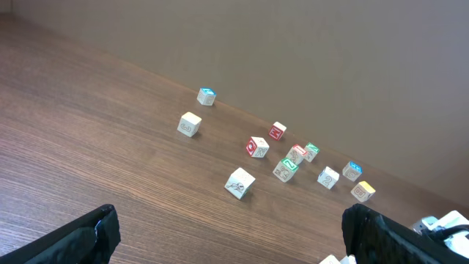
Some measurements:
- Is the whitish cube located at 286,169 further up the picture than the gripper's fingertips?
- Yes.
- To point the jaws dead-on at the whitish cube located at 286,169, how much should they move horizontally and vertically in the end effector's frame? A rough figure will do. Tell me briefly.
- You'd move 4 in to the right and 7 in down.
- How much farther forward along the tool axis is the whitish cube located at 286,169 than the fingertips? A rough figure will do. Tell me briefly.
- Around 12 in forward.
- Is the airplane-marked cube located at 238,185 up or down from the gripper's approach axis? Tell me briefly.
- Shift down.
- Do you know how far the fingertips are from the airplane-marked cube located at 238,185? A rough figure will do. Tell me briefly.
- approx 10 in
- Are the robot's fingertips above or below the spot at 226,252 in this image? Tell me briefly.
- The robot's fingertips appear above the spot at 226,252 in the image.
